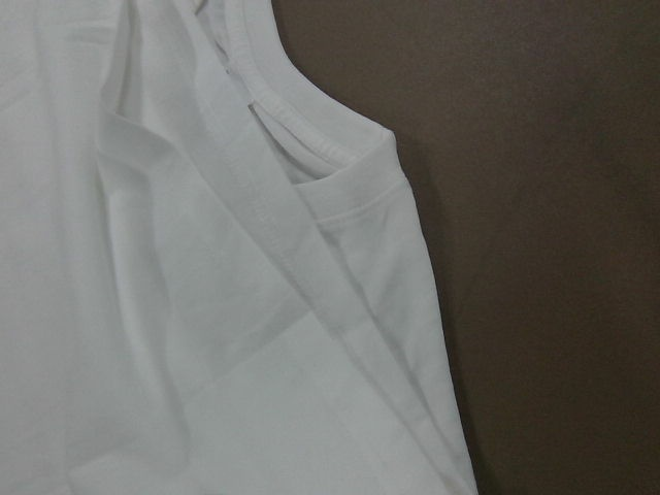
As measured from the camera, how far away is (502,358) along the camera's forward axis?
0.201 meters

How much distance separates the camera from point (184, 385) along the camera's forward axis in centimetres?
24.2

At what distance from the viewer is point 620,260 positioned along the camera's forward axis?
0.192m

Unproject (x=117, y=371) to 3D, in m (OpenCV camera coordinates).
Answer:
(-0.114, 0.067, 0.255)

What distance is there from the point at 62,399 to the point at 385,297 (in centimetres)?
19.0

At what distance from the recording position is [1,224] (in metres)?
0.295

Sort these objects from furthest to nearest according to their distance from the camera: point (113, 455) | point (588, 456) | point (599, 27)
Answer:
point (113, 455), point (599, 27), point (588, 456)

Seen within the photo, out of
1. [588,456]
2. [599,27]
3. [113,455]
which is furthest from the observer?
[113,455]

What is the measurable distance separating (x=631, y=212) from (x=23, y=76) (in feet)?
1.167

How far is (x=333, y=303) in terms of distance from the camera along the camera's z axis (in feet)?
0.739

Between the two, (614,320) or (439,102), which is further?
(439,102)

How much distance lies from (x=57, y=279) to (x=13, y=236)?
4.5 centimetres

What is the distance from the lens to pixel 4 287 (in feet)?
0.949

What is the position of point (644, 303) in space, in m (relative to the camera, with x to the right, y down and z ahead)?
(0.123, 0.023, 0.188)

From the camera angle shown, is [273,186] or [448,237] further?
[273,186]

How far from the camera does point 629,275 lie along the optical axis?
191 mm

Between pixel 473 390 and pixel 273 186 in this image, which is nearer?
pixel 473 390

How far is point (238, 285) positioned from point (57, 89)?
6.99 inches

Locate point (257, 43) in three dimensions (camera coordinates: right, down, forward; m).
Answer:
(-0.041, -0.111, 0.261)

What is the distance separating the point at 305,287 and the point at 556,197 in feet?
0.390

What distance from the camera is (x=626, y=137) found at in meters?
0.198

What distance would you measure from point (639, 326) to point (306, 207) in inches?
5.96

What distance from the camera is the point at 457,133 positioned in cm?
22.0
